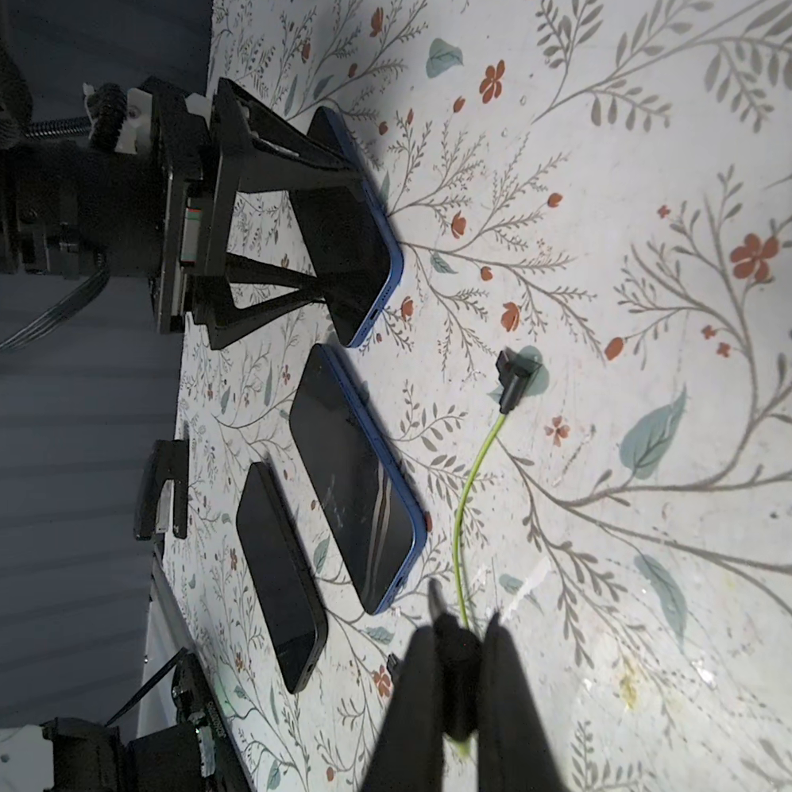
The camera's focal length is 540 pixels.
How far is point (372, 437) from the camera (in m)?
0.289
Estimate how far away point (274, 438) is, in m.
0.406
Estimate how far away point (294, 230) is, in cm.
39.7
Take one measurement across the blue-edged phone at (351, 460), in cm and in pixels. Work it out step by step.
Actual span ≈ 14.7 cm
Edge pixels: (309, 356), (402, 585)
Span in the image = √((402 - 309)² + (585 - 356)²) = 247 px
